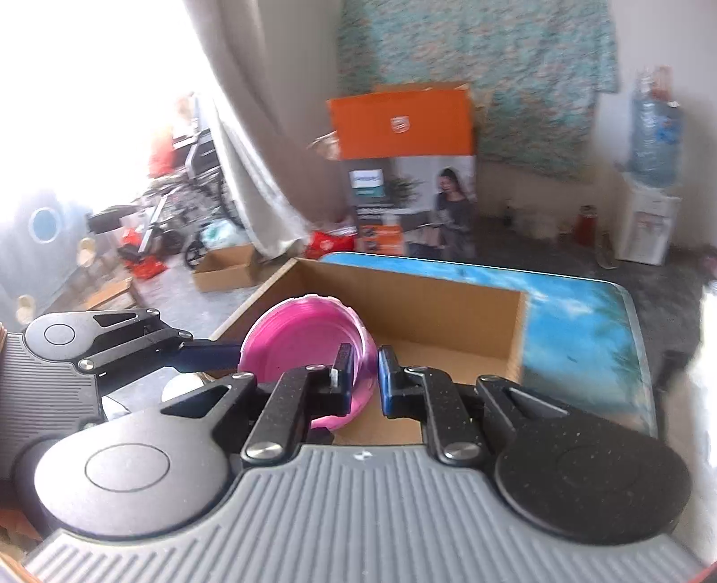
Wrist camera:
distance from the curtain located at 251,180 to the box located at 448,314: 4.2 feet
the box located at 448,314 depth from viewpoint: 1.3 feet
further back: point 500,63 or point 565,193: Point 565,193
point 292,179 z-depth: 4.5 feet
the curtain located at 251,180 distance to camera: 4.6 feet
